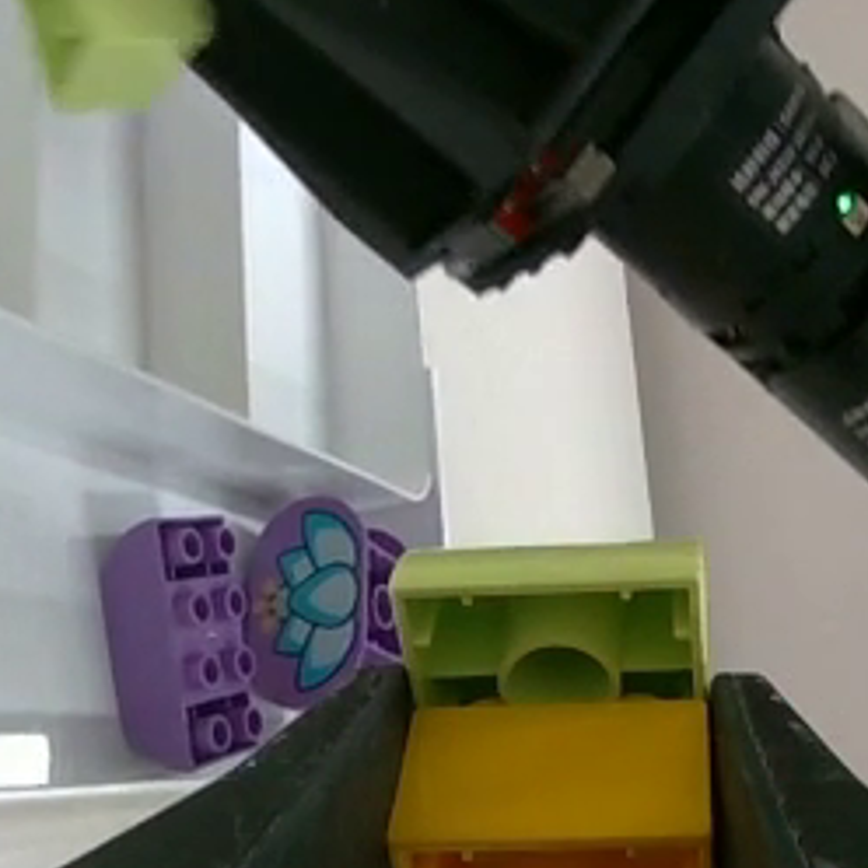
A tight bounding box around the purple brick at (180, 642) must grow to also include the light green lego at (544, 624). Which side edge has to be pushed outward, the right or left one?
Answer:
right
Suppose the picture is reflected across a vertical line. Would the light green lego at (544, 624) then sit to the right or left of the purple brick at (180, 642)?
Answer:
left
